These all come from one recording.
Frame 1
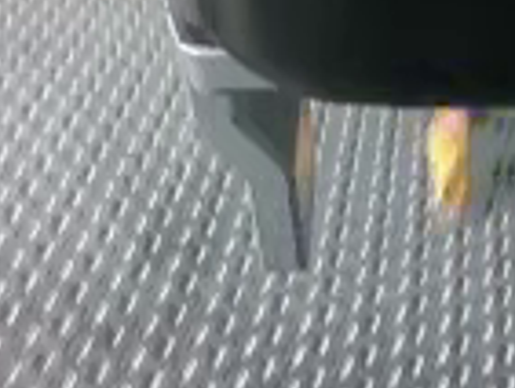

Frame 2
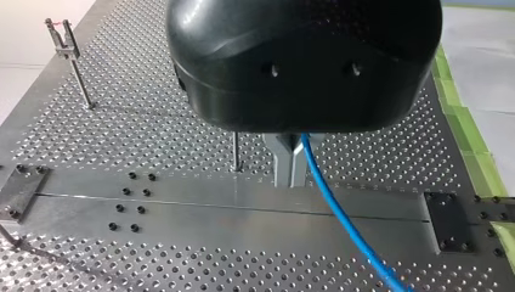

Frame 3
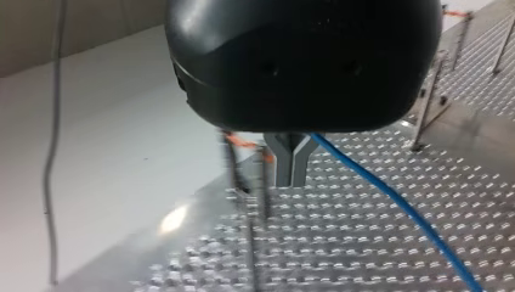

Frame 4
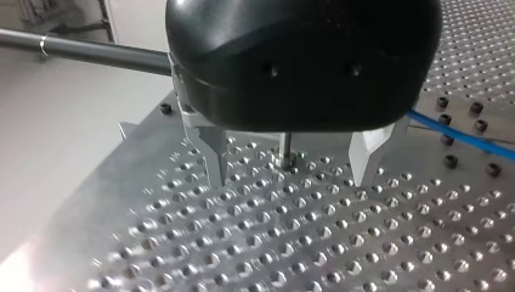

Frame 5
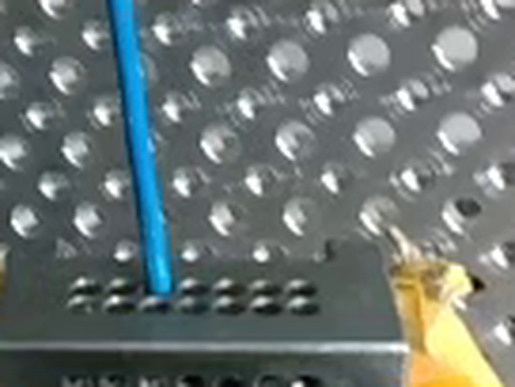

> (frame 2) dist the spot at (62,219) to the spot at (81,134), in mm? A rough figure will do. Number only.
170
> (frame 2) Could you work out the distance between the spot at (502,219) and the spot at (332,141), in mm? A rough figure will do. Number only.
278
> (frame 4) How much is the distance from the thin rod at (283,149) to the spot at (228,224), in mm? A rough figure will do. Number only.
72
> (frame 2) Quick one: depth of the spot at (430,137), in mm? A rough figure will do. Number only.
653
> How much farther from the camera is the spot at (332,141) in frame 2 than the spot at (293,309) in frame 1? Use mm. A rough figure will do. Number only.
161
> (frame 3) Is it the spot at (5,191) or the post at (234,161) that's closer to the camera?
post at (234,161)
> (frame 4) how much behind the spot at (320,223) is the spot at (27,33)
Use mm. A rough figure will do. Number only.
289
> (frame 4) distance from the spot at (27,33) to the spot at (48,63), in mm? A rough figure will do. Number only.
1570
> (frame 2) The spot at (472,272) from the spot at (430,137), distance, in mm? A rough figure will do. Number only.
247
